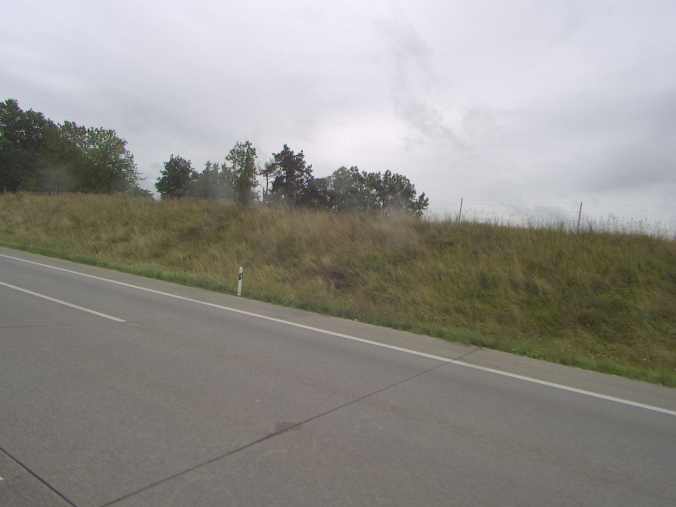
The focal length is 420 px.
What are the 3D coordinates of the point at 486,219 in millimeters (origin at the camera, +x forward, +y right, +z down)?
(20654, 7214, -1570)

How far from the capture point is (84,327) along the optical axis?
6.74 m

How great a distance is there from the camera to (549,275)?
16304 mm

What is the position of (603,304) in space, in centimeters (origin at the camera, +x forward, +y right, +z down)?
(1423, 886, 164)

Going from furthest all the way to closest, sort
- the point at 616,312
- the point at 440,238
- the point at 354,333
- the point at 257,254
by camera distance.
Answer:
the point at 257,254
the point at 440,238
the point at 616,312
the point at 354,333

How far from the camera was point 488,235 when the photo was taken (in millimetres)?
19187

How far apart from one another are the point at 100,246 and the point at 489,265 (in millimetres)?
25043

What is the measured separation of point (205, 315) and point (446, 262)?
11.6 metres

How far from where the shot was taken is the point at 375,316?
13821mm

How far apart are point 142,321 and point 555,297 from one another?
530 inches

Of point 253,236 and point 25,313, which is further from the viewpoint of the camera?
point 253,236

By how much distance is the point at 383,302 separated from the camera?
14918mm

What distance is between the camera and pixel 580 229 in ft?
59.1

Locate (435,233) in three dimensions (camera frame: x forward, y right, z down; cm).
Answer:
(1985, 454, -88)

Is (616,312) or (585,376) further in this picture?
(616,312)

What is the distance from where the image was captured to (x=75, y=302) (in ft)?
30.1

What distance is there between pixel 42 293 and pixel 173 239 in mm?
17473

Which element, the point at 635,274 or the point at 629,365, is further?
the point at 635,274

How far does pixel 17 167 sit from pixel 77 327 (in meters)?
75.4

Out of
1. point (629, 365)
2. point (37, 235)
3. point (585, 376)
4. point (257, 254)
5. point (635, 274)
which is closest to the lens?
point (585, 376)

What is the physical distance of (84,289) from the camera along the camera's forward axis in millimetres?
11388

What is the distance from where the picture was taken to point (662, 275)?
48.7ft

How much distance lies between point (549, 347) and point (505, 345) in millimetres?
1063
